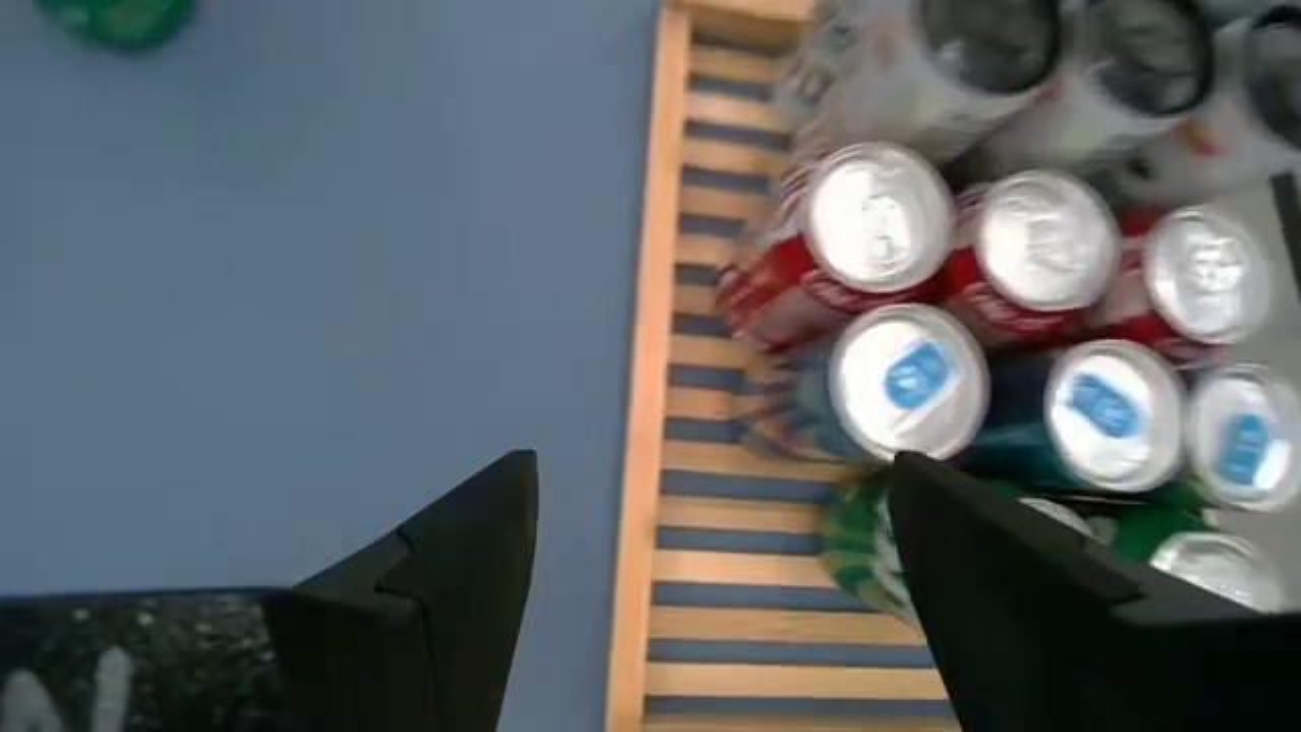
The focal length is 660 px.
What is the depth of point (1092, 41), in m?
0.221
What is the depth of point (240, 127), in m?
0.323
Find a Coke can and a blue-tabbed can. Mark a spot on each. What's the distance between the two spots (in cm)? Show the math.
Coke can: at (1186, 301), depth ~ 24.4 cm
Blue-tabbed can: at (879, 397), depth ~ 20.8 cm
Difference across the image ~ 13.3 cm
Depth difference = 24.4 - 20.8 = 3.6 cm
Total distance = sqrt(difference across the image**2 + depth difference**2) = sqrt(13.3**2 + 3.6**2) = 13.8 cm
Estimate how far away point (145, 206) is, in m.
0.309
